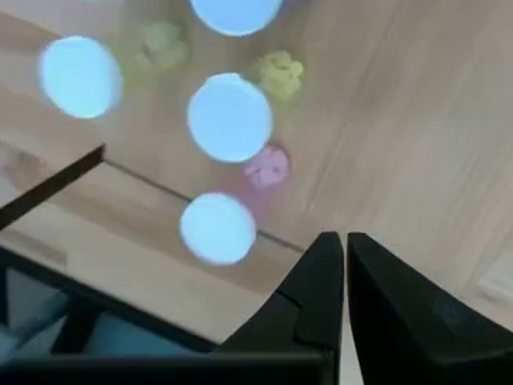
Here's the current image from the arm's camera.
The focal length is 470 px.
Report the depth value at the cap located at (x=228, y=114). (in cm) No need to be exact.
14 cm.

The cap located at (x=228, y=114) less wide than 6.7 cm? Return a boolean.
True

